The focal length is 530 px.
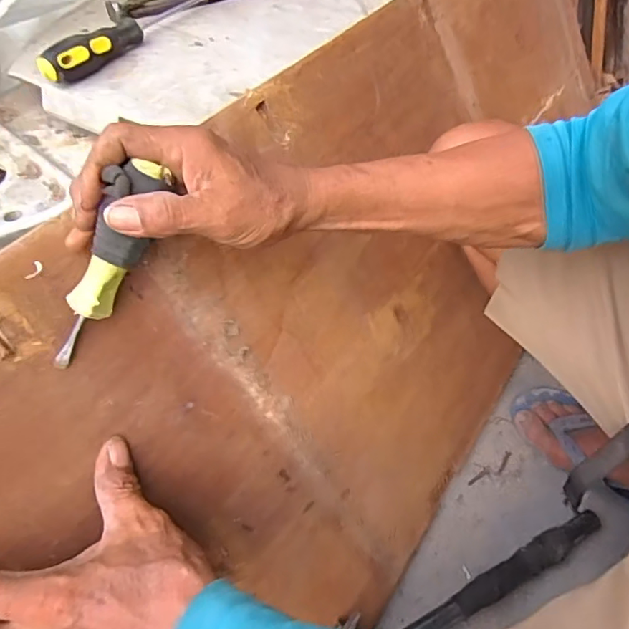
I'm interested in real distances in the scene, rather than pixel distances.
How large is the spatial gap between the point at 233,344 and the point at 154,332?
0.213ft

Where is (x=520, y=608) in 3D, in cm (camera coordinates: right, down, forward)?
(21.9, 30.6, 56.6)

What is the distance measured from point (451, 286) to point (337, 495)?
26.2cm

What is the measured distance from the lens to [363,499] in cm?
53.7

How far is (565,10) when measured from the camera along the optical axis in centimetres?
78.4

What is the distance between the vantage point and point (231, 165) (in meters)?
0.325

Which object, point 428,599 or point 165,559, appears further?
point 428,599

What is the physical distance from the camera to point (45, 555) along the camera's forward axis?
362 millimetres

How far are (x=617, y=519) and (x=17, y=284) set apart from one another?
644mm

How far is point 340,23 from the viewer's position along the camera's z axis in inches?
22.95

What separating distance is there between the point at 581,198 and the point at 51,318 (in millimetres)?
364

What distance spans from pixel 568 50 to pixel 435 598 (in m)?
0.808

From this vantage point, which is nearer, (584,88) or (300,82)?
(300,82)

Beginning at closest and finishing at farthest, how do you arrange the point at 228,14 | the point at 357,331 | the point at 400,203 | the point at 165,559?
the point at 165,559 → the point at 400,203 → the point at 357,331 → the point at 228,14

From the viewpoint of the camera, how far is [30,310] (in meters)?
0.344

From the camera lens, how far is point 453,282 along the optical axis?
0.609 metres

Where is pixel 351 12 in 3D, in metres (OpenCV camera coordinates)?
(0.046, -0.365, 0.609)

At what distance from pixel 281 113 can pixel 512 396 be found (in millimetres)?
490

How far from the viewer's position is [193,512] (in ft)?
1.376

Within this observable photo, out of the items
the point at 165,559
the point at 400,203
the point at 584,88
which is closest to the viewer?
the point at 165,559

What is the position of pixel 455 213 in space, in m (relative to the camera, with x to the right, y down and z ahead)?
(0.104, -0.074, 0.373)

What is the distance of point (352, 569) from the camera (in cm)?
53.1
